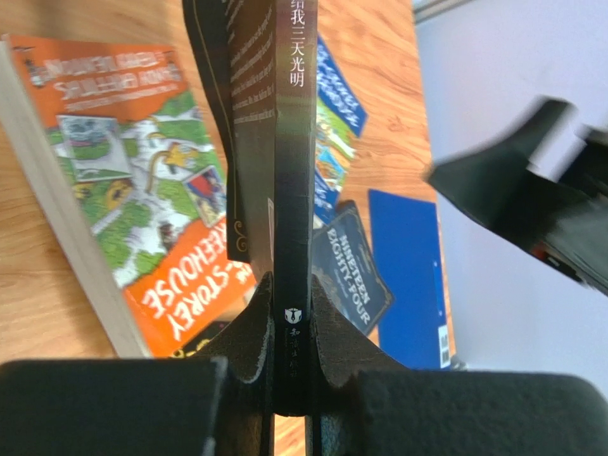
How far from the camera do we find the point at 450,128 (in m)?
0.826

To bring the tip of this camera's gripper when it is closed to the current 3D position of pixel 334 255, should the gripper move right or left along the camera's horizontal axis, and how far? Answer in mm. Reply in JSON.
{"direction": "right", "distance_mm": 38}

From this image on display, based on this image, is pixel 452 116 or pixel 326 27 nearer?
pixel 326 27

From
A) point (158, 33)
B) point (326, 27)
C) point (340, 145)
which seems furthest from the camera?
point (326, 27)

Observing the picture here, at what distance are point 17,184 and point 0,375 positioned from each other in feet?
0.837

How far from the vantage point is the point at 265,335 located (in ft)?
0.300

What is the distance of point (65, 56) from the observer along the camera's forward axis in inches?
9.21

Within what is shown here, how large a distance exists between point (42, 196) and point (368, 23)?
576 millimetres

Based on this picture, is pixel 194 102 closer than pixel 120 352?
No

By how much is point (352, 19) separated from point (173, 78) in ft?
1.296

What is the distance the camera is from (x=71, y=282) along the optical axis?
257 millimetres

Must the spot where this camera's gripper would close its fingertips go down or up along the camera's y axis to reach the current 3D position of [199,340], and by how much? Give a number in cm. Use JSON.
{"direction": "down", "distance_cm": 5.5}

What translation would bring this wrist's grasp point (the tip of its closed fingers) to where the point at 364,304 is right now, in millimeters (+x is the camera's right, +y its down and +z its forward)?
(76, 72, 344)

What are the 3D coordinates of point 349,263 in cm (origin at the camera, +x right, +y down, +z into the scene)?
(5.4, 4.2, 48.8)

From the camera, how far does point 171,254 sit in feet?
0.887

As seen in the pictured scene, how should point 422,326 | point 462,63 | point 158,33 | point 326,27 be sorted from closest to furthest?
point 158,33, point 326,27, point 422,326, point 462,63

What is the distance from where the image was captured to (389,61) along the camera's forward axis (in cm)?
70.2

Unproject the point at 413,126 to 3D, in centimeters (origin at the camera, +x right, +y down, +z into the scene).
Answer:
(19.9, -18.4, 75.5)

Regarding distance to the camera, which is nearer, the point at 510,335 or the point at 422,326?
the point at 422,326

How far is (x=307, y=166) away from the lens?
9.5 cm

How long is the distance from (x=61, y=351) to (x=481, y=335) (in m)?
0.770

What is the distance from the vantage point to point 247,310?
0.109 metres

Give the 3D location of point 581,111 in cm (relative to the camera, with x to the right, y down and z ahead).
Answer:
(46.6, -19.6, 69.8)

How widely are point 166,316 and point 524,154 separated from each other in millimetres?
261

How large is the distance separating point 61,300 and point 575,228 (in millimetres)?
284

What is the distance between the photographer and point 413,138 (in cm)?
74.4

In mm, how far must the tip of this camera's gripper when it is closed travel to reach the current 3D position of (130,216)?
146
